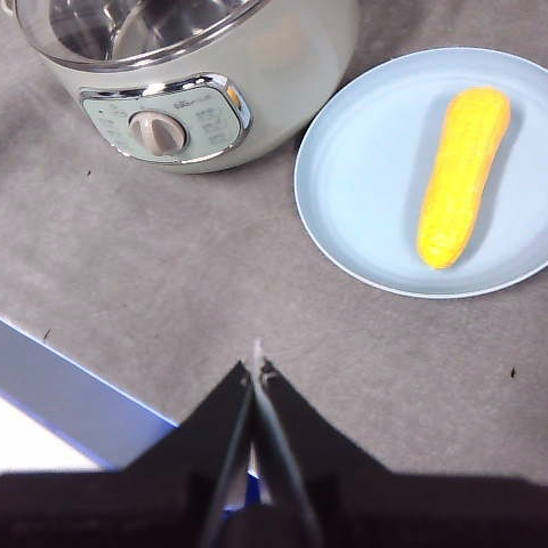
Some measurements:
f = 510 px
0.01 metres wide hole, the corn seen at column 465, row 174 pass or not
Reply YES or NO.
NO
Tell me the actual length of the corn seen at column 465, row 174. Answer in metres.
about 0.131 metres
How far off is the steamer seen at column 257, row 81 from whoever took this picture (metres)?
about 0.348 metres
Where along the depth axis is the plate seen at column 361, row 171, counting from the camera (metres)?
about 0.396 metres
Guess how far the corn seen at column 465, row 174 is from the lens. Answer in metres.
about 0.331 metres
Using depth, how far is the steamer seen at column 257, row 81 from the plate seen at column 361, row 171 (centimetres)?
about 10.7 centimetres
